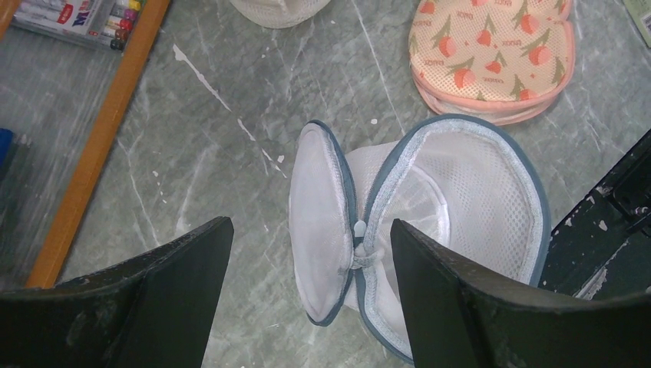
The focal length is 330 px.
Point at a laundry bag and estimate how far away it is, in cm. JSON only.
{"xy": [491, 47], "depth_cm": 37.7}
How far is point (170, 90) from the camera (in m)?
0.356
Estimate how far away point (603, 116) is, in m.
0.402
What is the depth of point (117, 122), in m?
0.325
